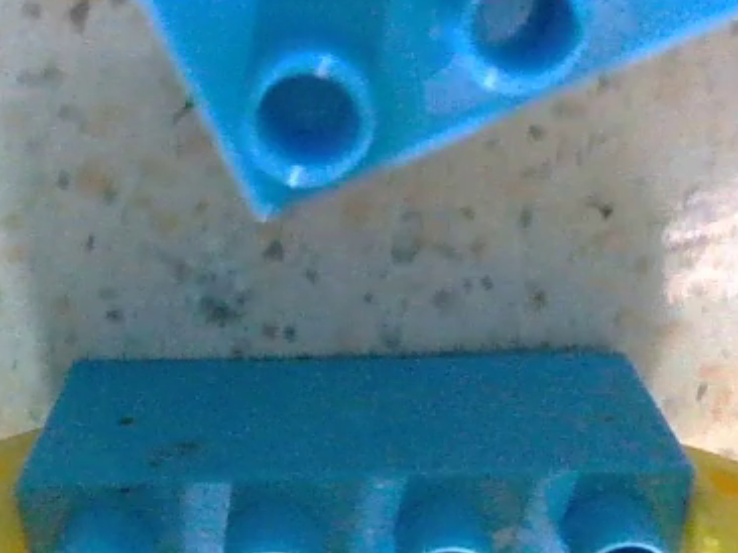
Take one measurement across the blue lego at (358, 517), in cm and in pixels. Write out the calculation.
True span ≈ 6.2 cm
Opposite edges: (23, 517), (684, 517)
Span in the image = 684 - 23 = 661 px
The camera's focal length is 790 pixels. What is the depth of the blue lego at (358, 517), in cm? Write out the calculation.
Depth = focal length × true span / span in the image = 790 × 6.2 / 661 = 7.4 cm
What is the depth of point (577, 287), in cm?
8.9
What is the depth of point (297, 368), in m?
0.09
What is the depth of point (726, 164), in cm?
8.4
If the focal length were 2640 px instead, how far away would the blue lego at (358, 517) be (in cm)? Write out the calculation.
Depth = focal length × true span / span in the image = 2640 × 6.2 / 661 = 24.8 cm
